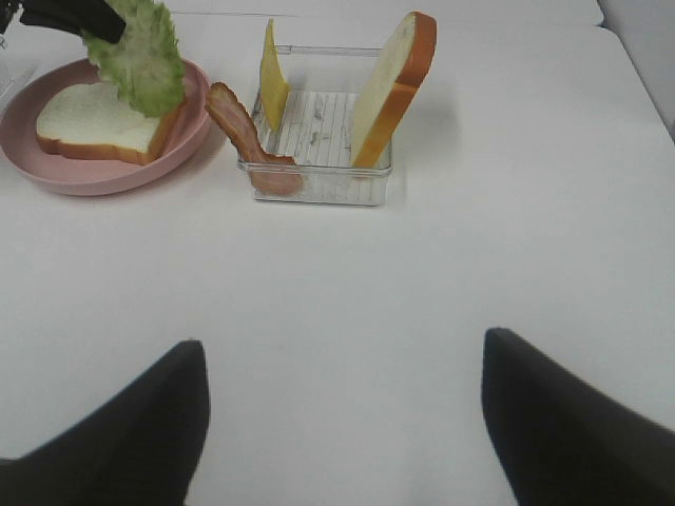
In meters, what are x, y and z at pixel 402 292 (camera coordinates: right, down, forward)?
(0.052, 0.047, 0.419)

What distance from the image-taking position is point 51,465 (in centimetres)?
7.1

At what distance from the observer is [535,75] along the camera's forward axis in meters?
0.605

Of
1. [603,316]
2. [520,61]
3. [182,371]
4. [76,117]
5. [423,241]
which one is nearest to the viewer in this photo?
[182,371]

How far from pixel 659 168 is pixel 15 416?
1.886 ft

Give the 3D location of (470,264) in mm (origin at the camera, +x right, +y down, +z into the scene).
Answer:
(110, 25, 436)

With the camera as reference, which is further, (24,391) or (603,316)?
(603,316)

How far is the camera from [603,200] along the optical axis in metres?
0.480

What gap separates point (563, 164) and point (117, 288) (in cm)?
41.8

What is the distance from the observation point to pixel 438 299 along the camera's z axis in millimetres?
415

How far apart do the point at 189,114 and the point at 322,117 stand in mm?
139

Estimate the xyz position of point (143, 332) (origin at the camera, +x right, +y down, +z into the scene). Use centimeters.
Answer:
(-14.6, 7.5, 40.0)

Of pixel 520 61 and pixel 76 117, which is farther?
pixel 520 61

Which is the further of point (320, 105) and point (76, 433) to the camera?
point (320, 105)

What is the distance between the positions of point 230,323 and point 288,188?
0.432 ft

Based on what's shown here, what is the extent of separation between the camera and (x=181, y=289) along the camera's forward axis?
0.425 m

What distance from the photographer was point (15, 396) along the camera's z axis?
1.214 feet

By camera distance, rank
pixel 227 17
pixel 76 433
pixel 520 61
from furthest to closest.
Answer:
pixel 227 17 > pixel 520 61 > pixel 76 433

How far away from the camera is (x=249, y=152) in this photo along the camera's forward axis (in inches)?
17.74

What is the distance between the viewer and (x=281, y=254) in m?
0.446

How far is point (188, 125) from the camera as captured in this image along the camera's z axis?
1.788 ft

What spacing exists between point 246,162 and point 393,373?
8.32 inches

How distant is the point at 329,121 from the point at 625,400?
365 mm
